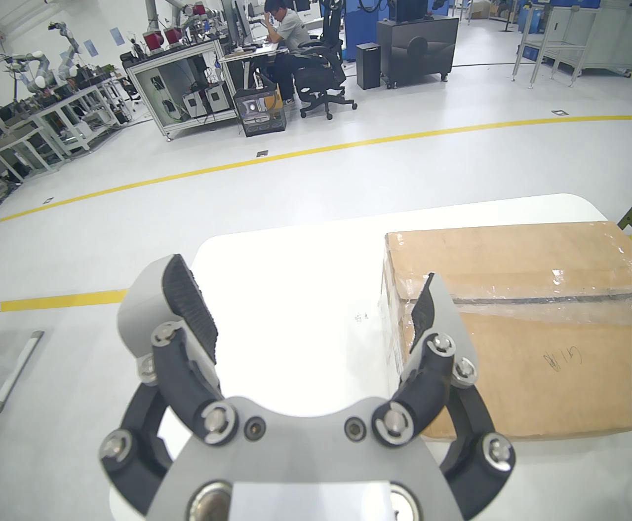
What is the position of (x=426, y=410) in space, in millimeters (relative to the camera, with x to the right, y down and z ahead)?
(35, 43, 66)

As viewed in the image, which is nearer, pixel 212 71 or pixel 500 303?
pixel 500 303

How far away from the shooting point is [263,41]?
267.5 centimetres

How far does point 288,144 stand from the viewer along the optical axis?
2.333m

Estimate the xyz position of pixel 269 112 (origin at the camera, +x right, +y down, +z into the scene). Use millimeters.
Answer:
(-405, -1617, 2491)

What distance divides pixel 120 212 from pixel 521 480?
9.100 feet

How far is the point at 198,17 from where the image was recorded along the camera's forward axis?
2.435m

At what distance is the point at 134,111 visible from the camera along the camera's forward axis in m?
4.304

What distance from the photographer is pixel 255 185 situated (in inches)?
77.25

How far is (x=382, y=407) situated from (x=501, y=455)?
3.9 centimetres

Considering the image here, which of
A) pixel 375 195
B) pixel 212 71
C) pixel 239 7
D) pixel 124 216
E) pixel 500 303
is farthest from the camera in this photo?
pixel 212 71

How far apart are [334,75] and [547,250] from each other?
2997 mm

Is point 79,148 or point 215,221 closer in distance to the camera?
point 215,221

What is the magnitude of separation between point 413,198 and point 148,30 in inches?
137.39

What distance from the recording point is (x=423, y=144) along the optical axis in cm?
196.0

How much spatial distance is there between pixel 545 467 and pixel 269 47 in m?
3.432

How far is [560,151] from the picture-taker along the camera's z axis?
64.53 inches

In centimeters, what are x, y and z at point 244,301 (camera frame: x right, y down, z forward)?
(-13.7, 8.4, 50.9)

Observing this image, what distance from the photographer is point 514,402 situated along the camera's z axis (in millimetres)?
187

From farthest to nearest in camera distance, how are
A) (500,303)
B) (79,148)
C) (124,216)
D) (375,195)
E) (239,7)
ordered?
(79,148), (239,7), (124,216), (375,195), (500,303)

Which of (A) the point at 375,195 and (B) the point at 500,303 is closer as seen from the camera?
(B) the point at 500,303

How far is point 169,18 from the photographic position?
9.431 feet

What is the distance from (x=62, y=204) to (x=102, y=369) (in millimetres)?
2414
